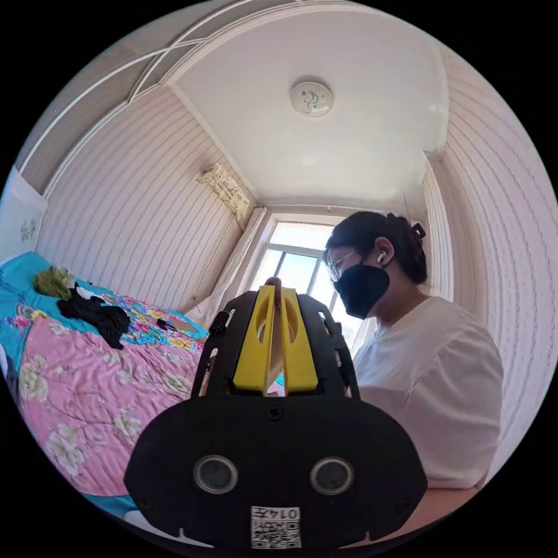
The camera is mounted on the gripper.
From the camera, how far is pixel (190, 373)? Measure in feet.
3.1 ft
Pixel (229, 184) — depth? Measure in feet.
7.6 ft
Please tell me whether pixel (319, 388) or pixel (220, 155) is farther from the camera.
pixel (220, 155)
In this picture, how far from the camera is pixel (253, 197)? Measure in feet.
10.5 ft
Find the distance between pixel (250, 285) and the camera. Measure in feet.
10.2 ft
